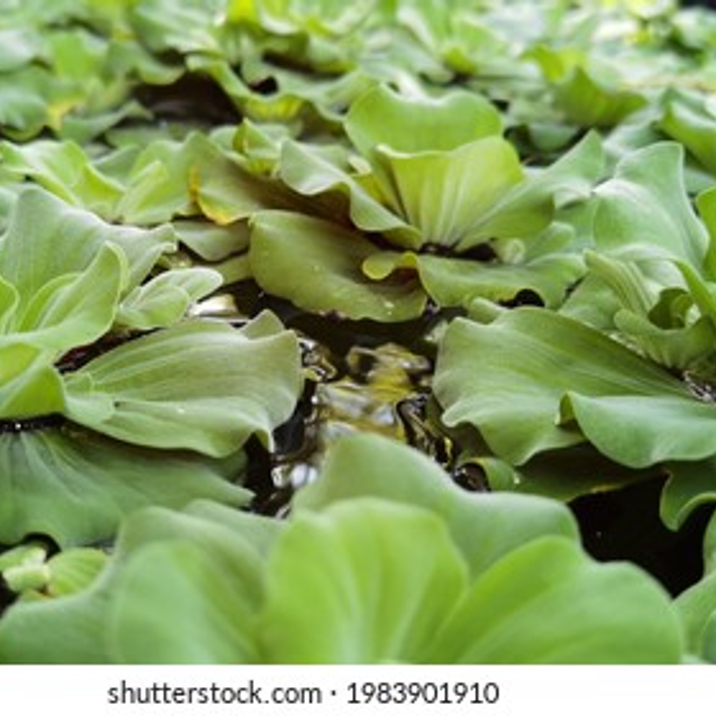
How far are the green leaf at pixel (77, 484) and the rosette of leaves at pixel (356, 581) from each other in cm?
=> 12.8 cm
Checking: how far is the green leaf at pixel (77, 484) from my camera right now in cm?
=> 50.3 cm
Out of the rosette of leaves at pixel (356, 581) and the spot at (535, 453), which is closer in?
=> The rosette of leaves at pixel (356, 581)
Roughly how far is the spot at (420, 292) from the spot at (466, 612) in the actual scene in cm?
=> 24.0 cm
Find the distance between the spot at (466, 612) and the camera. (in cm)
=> 41.5 cm
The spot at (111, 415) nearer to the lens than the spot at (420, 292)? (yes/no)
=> Yes
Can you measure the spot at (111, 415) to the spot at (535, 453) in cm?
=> 10.6 cm
